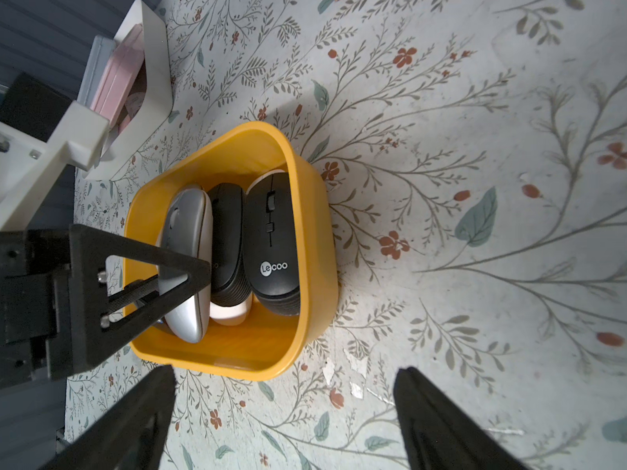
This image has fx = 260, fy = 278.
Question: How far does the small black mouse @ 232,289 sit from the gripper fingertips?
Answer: 120 millimeters.

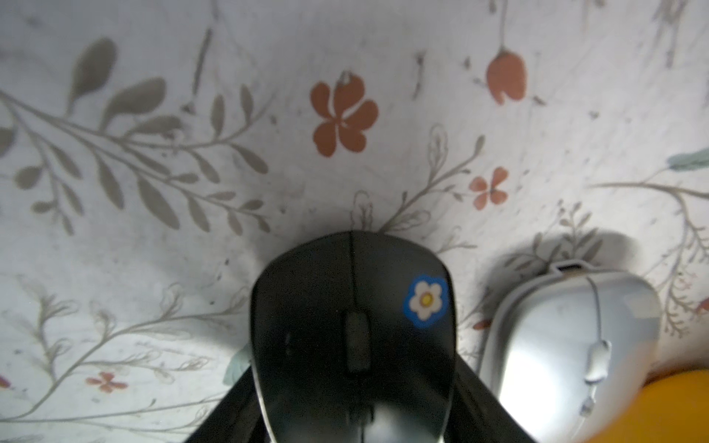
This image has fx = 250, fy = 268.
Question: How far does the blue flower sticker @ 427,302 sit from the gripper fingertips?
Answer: 47 millimeters.

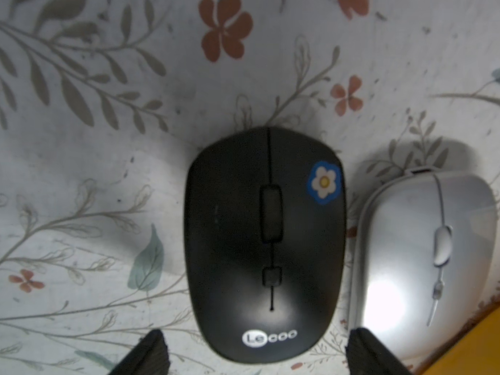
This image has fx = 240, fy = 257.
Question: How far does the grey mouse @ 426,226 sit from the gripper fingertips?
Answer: 76 millimeters.

